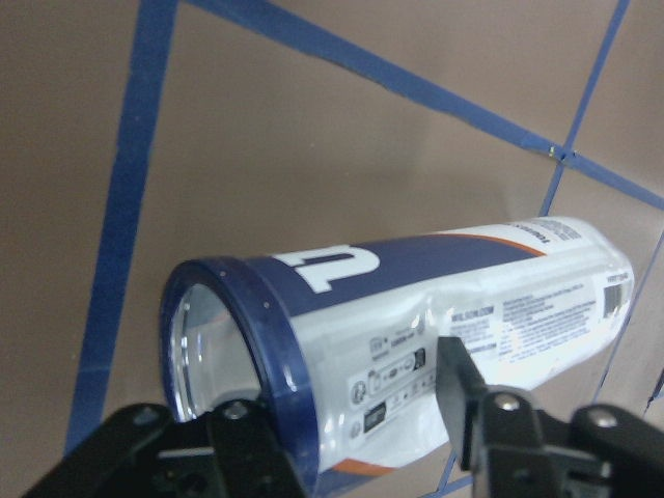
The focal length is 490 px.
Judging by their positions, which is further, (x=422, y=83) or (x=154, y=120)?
(x=422, y=83)

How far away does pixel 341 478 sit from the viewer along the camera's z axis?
0.132 meters

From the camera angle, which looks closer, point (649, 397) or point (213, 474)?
point (213, 474)

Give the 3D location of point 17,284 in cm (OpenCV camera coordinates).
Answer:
(-9.2, 1.1, 13.8)

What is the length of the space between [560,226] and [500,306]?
0.252 feet

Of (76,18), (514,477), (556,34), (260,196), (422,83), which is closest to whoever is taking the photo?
(514,477)

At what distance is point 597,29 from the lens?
0.276 metres

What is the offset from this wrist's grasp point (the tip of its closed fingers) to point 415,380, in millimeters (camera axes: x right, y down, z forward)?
(11, 1, -15)

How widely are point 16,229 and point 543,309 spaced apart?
0.582 ft

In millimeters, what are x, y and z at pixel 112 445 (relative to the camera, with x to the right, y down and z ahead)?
(-45, 39, 96)

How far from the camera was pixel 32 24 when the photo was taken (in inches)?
4.74

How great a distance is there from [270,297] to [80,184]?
0.067 meters

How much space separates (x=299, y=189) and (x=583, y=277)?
126 millimetres

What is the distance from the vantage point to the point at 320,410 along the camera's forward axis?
12.0 centimetres

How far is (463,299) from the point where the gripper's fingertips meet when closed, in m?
0.036

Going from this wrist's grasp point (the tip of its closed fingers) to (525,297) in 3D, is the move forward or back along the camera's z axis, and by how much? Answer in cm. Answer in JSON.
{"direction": "forward", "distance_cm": 2.2}

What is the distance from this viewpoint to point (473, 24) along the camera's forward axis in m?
0.215

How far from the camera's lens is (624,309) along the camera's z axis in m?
0.231

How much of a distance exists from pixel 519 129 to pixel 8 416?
0.256 metres

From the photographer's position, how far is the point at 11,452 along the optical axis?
0.502ft

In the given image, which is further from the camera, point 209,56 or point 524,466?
point 209,56

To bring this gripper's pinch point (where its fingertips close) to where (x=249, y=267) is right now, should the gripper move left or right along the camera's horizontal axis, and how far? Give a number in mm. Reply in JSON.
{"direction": "left", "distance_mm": 36}

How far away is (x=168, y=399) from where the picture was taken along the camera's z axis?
175mm

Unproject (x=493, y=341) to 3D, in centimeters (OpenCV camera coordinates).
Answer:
(5.3, 3.3, 16.8)

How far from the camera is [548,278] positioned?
193 millimetres

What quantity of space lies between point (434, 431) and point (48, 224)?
0.132m

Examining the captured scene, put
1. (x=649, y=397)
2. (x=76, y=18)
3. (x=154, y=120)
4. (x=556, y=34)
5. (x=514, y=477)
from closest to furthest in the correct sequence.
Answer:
(x=514, y=477), (x=76, y=18), (x=154, y=120), (x=556, y=34), (x=649, y=397)
